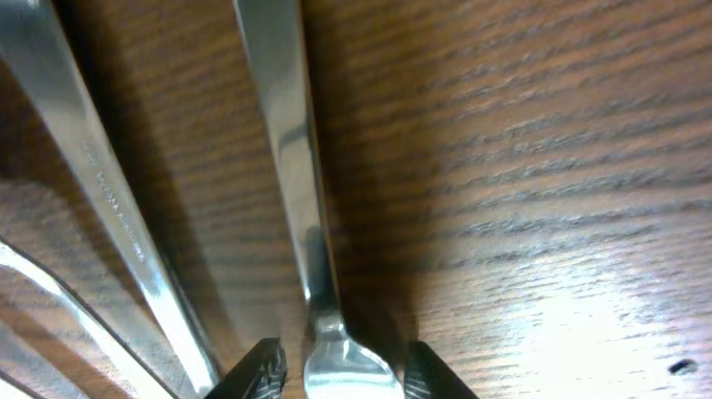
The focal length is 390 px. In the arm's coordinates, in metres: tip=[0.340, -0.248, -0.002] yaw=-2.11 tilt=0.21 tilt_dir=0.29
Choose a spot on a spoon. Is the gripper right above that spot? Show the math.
Spoon: pixel (355, 393)
Where the gripper would land: (338, 357)
Offset right in the image ≈ 0.004 m
Offset up in the image ≈ -0.009 m
Image right, in the arm's axes = (cos(yaw), sin(yaw)) = (cos(-2.11), sin(-2.11)) = (-0.513, -0.858)
Image up, in the arm's axes = (-sin(yaw), cos(yaw)) = (0.858, -0.513)
Move = offset right × image right + offset up × image up = 0.004 × (-0.513, -0.858) + (-0.009) × (0.858, -0.513) = (-0.010, 0.001) m
New position = tip + move = (0.340, -0.248) + (-0.010, 0.001) = (0.330, -0.247) m
Length of the move = √((-0.010)² + 0.001²) = 0.010 m
Lined up (within 0.02 m)? 0.010 < 0.02, so yes
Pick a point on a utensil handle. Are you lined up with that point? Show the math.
Utensil handle: pixel (268, 17)
Where the gripper would land: (338, 357)
Offset right in the image ≈ -0.015 m
Offset up in the image ≈ 0.077 m
Image right, in the arm's axes = (cos(yaw), sin(yaw)) = (cos(-2.11), sin(-2.11)) = (-0.513, -0.858)
Image up, in the arm's axes = (-sin(yaw), cos(yaw)) = (0.858, -0.513)
Move = offset right × image right + offset up × image up = -0.015 × (-0.513, -0.858) + 0.077 × (0.858, -0.513) = (0.074, -0.027) m
New position = tip + move = (0.340, -0.248) + (0.074, -0.027) = (0.414, -0.275) m
Length of the move = √(0.074² + (-0.027)²) = 0.079 m
Lined up (within 0.02 m)? 0.079 ≥ 0.02, so no
